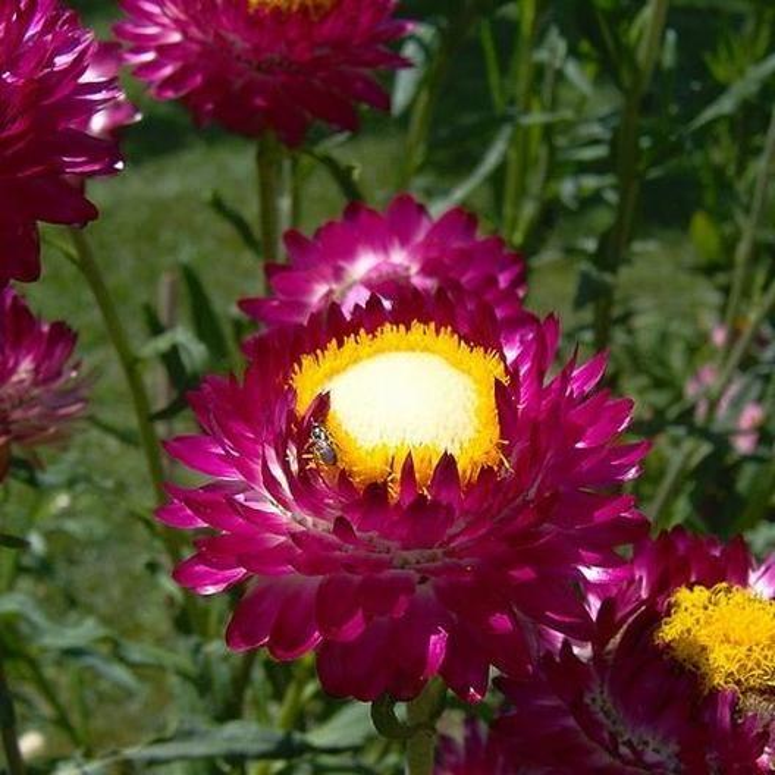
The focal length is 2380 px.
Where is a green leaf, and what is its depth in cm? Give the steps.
Location: (203, 747)
Endpoints: (56, 771), (300, 739)
Size in pixels = √((300 − 56)² + (771 − 739)²) = 246 px
Real size ≈ 3.5 cm
Depth = focal length × real size ÷ size in pixels = 2380 × 3.5 ÷ 246 = 33.9 cm
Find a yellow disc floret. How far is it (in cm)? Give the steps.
Location: (405, 401)
Endpoints: (292, 383), (496, 414)
Size in pixels = √((496 − 292)² + (414 − 383)²) = 206 px
Real size ≈ 2.2 cm
Depth = focal length × real size ÷ size in pixels = 2380 × 2.2 ÷ 206 = 25.4 cm
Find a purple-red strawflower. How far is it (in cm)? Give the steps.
Location: (407, 490)
Endpoints: (165, 521), (645, 451)
Size in pixels = √((645 − 165)² + (521 − 451)²) = 485 px
Real size ≈ 5.1 cm
Depth = focal length × real size ÷ size in pixels = 2380 × 5.1 ÷ 485 = 25.0 cm
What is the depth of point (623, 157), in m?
0.38
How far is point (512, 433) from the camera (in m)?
0.25
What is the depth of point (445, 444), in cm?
25.3
